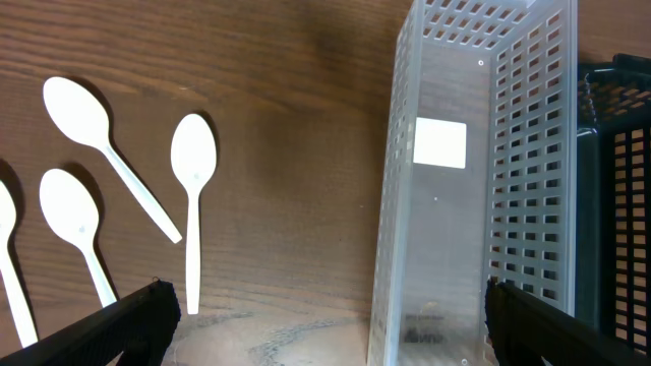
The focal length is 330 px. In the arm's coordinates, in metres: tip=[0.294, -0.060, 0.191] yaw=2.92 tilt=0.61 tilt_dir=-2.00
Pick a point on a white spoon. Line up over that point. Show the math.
White spoon: pixel (68, 207)
Going straight down, the gripper lands at: (293, 252)
Error right in the image ≈ -0.187 m
Error up in the image ≈ 0.036 m
Image right, in the arm's axes = (cos(yaw), sin(yaw)) = (cos(2.92), sin(2.92)) = (-0.976, 0.220)
Image up, in the arm's axes = (-sin(yaw), cos(yaw)) = (-0.220, -0.976)
Move = error right * image right + error up * image up = -0.187 * (-0.976, 0.220) + 0.036 * (-0.220, -0.976) = (0.175, -0.076) m
New position = tip + move = (0.294, -0.060) + (0.175, -0.076) = (0.469, -0.136) m
Length of the move = sqrt(0.175^2 + (-0.076)^2) = 0.191 m
Lined up before the move (within 0.02 m)? 0.191 >= 0.02, so no
